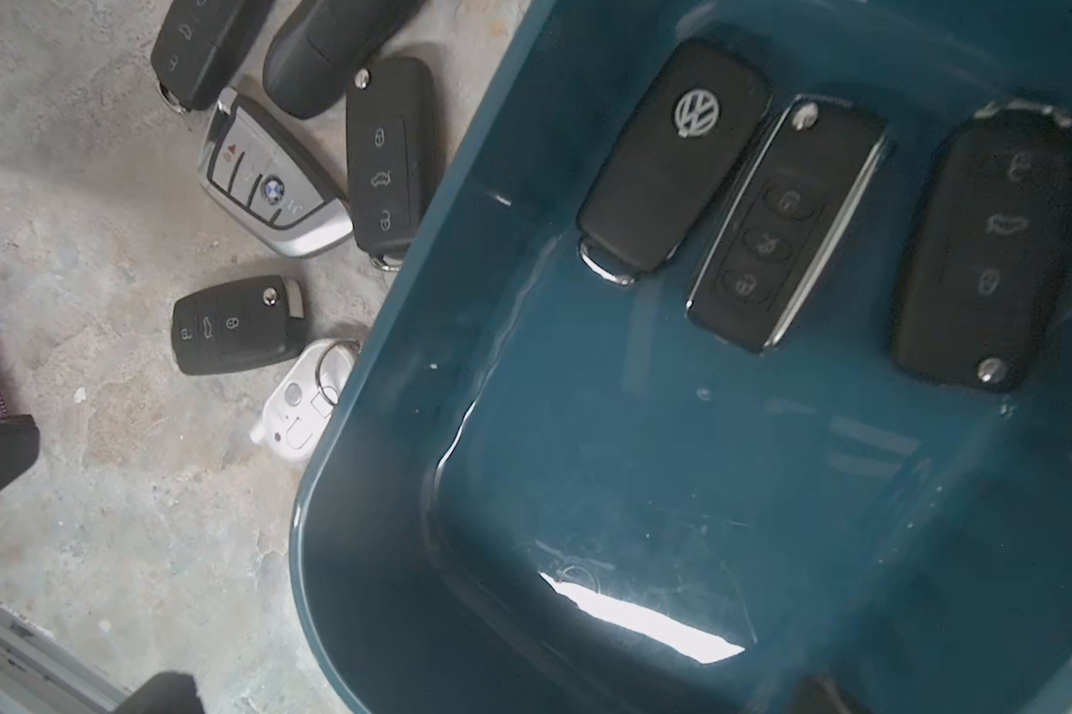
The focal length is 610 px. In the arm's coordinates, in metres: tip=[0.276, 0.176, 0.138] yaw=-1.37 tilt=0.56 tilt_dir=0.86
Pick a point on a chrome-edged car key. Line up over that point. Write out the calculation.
Chrome-edged car key: pixel (268, 182)
Where the gripper would land: (619, 499)
Offset right in the picture ≈ -0.141 m
Offset up in the picture ≈ 0.109 m
Picture right, in the arm's axes = (cos(yaw), sin(yaw)) = (cos(-1.37), sin(-1.37)) = (0.199, -0.980)
Picture up, in the arm's axes = (-sin(yaw), cos(yaw)) = (0.980, 0.199)
Move = offset right × picture right + offset up × picture up = -0.141 × (0.199, -0.980) + 0.109 × (0.980, 0.199) = (0.079, 0.160) m
Target = tip + move = (0.276, 0.176) + (0.079, 0.160) = (0.355, 0.336) m
Distance to move = √(0.079² + 0.160²) = 0.178 m
Lined up before the move (within 0.02 m)? 0.178 ≥ 0.02, so no
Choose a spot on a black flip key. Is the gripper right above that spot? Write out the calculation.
Black flip key: pixel (1003, 212)
Where the gripper would land: (619, 499)
Offset right in the picture ≈ 0.099 m
Offset up in the picture ≈ 0.083 m
Picture right, in the arm's axes = (cos(yaw), sin(yaw)) = (cos(-1.37), sin(-1.37)) = (0.199, -0.980)
Picture up, in the arm's axes = (-sin(yaw), cos(yaw)) = (0.980, 0.199)
Move = offset right × picture right + offset up × picture up = 0.099 × (0.199, -0.980) + 0.083 × (0.980, 0.199) = (0.101, -0.081) m
Target = tip + move = (0.276, 0.176) + (0.101, -0.081) = (0.377, 0.095) m
Distance to move = √(0.101² + (-0.081)²) = 0.129 m
Lined up (within 0.02 m)? 0.129 ≥ 0.02, so no
